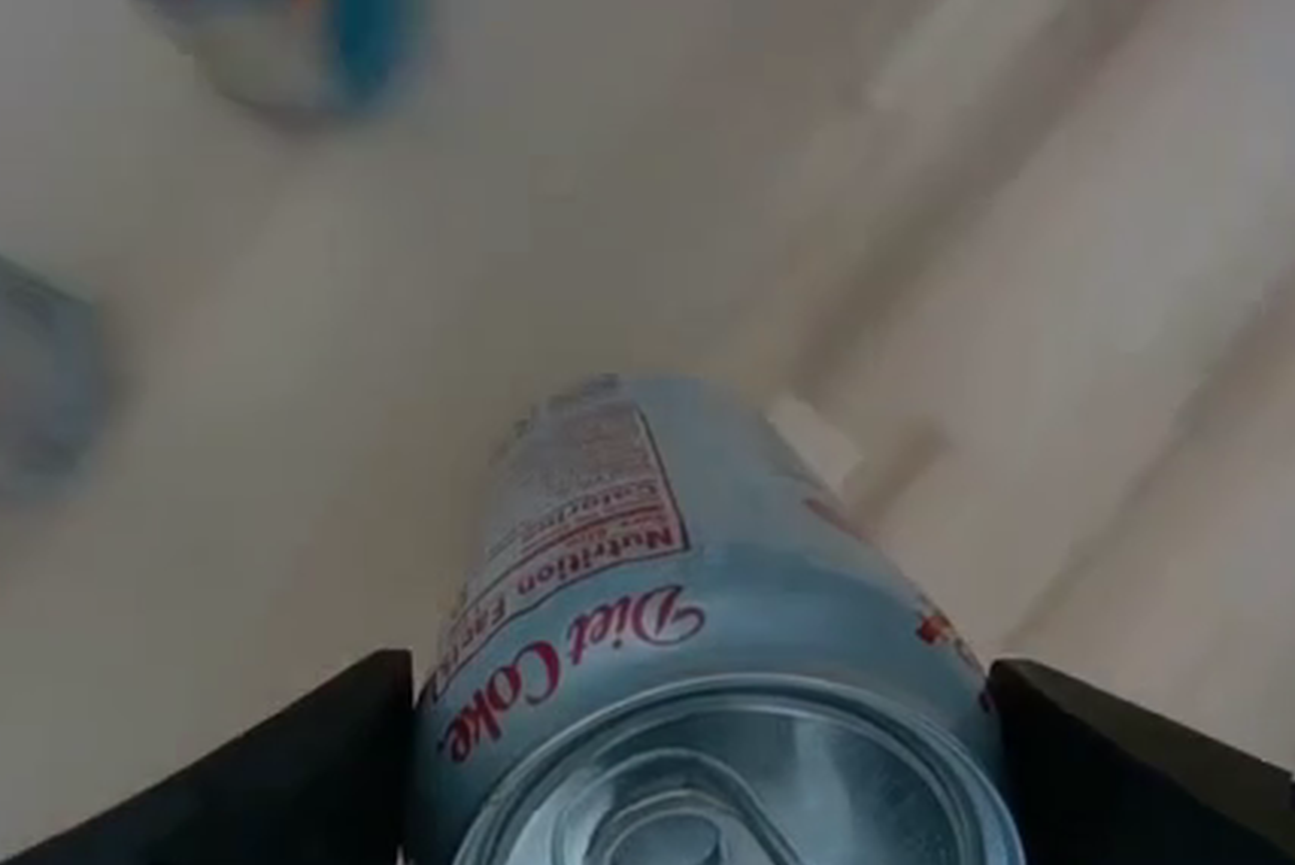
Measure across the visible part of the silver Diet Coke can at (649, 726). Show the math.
Physical span ≈ 5.5 cm
Opposite edges: (420, 726), (996, 726)
Apparent span = 996 − 420 = 576 px
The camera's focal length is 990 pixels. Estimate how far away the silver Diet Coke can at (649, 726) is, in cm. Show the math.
Distance from the camera = focal length × physical span ÷ apparent span = 990 × 5.5 ÷ 576 = 9.5 cm
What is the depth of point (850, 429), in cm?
38.4
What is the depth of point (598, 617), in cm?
9.1
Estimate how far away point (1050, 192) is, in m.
0.381
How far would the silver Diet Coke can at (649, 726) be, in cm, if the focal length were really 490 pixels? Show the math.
Distance from the camera = focal length × physical span ÷ apparent span = 490 × 5.5 ÷ 576 = 4.7 cm
